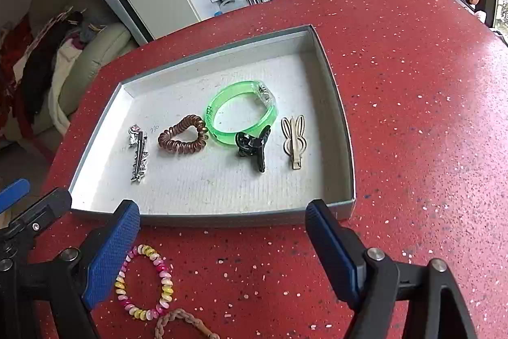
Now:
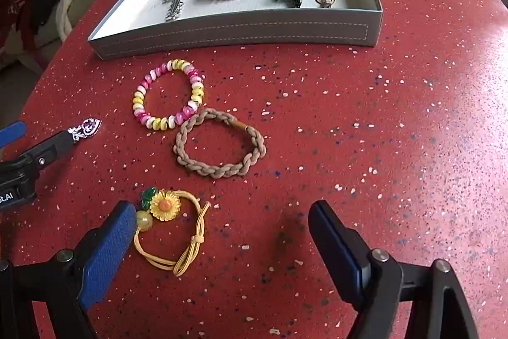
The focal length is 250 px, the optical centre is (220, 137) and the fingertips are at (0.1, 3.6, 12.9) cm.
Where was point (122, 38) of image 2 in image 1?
[93, 214]
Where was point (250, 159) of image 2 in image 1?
out of view
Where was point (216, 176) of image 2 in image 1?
out of view
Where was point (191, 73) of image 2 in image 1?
[159, 266]
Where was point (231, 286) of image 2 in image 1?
out of view
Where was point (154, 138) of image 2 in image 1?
[138, 323]
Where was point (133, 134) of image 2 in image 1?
[121, 314]
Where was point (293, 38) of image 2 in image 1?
[255, 227]
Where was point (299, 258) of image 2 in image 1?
out of view
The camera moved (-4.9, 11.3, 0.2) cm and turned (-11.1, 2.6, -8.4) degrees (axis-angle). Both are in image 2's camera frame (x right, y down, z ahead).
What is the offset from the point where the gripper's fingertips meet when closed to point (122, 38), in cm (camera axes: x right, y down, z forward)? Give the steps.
Same point in image 1: (93, 214)
Lens distortion: too large to triangulate
Depth by eye ≈ 22.4 cm
Right of the camera ≈ -9.9 cm
Down from the camera ≈ -10.0 cm
Offset = (right, down, depth) - fingertips = (-9.9, -10.0, 22.4) - (0.1, 3.6, 12.9) = (-10.0, -13.6, 9.5) cm
Would closing now pinch that exact spot? no
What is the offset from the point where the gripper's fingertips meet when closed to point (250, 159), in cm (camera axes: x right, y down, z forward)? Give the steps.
Same point in image 1: out of view, so can't triangulate
Depth by eye ≈ 14.7 cm
Right of the camera = (x - centre x) · depth / focal length = (250 - 220) · 14.7 / 250 = 1.8 cm
Down from the camera = (y - centre y) · depth / focal length = (159 - 137) · 14.7 / 250 = 1.3 cm
Offset = (right, down, depth) - fingertips = (1.8, 1.3, 14.7) - (0.1, 3.6, 12.9) = (1.7, -2.3, 1.8) cm
Would closing now pinch that exact spot? no
